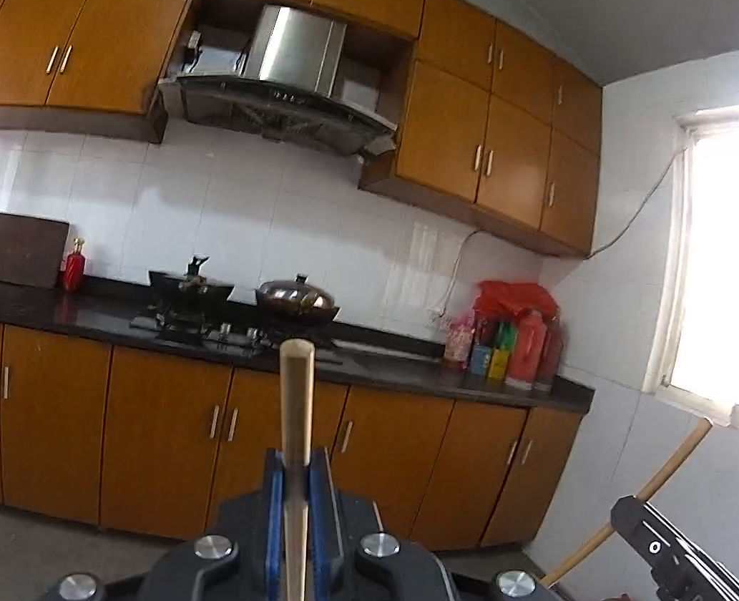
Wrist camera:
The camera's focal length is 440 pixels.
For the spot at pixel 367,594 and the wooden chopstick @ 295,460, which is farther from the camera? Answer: The wooden chopstick @ 295,460, by depth.
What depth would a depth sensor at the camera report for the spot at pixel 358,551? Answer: 0.07m from the camera.
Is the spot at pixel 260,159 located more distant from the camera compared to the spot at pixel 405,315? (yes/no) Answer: no
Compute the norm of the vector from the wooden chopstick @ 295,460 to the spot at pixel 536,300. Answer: Estimated: 2.21m.
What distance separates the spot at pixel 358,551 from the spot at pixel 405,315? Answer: About 2.08m apart.
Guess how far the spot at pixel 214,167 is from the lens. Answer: I'd estimate 1.78m.
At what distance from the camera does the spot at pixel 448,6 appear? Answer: Close to 1.69m.
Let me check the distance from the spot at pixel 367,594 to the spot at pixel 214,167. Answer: Straight line: 1.95m.
